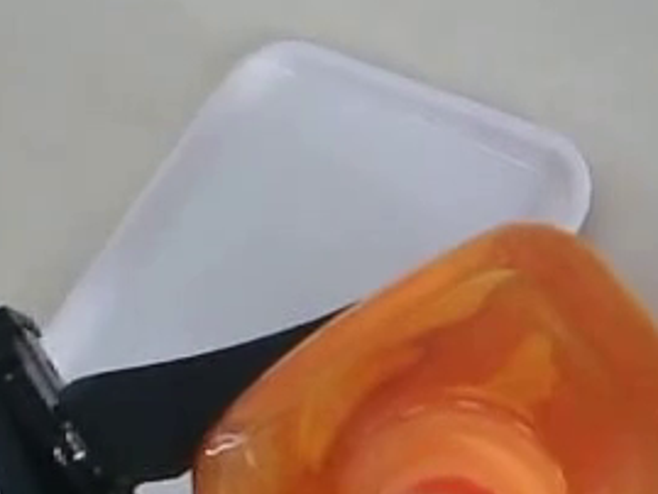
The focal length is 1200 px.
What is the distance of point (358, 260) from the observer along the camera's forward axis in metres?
0.44

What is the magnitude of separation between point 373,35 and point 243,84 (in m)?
0.06

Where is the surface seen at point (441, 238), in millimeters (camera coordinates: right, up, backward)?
(40, 3, -426)

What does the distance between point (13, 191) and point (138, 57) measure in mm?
81

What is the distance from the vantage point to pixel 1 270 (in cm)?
52.0

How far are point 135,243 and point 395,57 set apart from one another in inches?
5.03

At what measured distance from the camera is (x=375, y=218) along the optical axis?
1.454ft

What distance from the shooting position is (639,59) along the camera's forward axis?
427mm

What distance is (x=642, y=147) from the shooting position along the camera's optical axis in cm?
41.0

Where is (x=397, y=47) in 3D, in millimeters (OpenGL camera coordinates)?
(27, 78, -477)

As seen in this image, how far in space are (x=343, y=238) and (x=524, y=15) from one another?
109 mm

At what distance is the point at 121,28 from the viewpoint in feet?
1.82

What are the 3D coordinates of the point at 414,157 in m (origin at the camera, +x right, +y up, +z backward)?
(0.032, 0.033, -0.448)

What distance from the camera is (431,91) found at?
1.502 ft

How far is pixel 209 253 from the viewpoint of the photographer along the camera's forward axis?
47.2 centimetres

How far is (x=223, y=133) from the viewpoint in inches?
19.58

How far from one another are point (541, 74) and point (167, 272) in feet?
0.53
